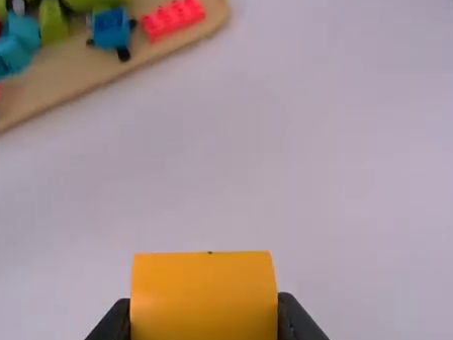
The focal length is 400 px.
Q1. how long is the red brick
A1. 66 mm

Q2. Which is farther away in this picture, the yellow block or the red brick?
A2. The red brick

